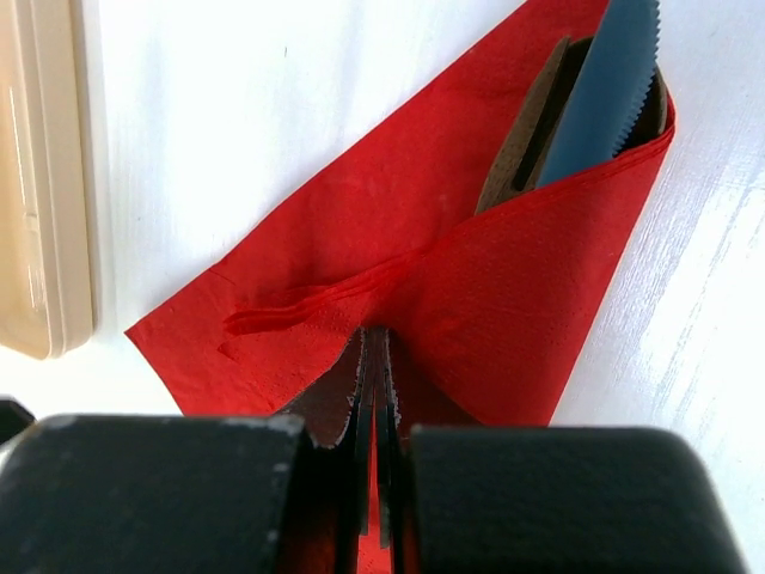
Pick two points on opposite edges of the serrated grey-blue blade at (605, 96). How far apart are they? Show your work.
Real size ≈ 1.5 cm
Edges: (575, 84), (639, 111)
Size in the image = √((639 − 575)² + (111 − 84)²) = 69 px
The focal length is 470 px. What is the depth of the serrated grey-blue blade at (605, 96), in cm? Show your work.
Depth = focal length × real size / size in the image = 470 × 1.5 / 69 = 10.2 cm
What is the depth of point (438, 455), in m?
0.033
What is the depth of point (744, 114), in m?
0.103
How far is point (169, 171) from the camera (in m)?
0.173
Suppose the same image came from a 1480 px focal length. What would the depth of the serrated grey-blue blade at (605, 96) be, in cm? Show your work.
Depth = focal length × real size / size in the image = 1480 × 1.5 / 69 = 32.2 cm
